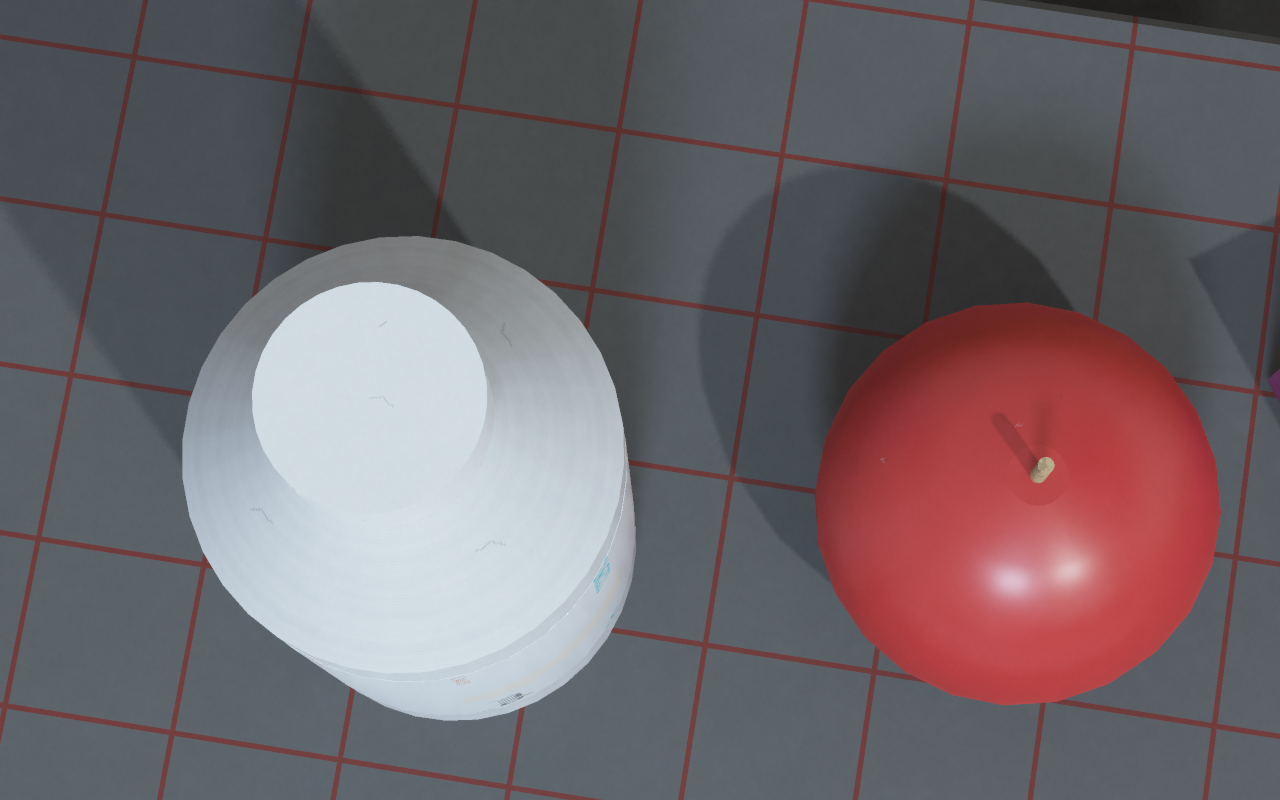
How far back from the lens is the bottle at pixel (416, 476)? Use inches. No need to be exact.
approx. 14 in

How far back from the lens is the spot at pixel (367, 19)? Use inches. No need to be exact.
approx. 21 in

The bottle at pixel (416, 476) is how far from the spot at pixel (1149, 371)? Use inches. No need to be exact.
approx. 6 in

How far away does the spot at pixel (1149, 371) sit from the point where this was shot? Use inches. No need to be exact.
approx. 18 in

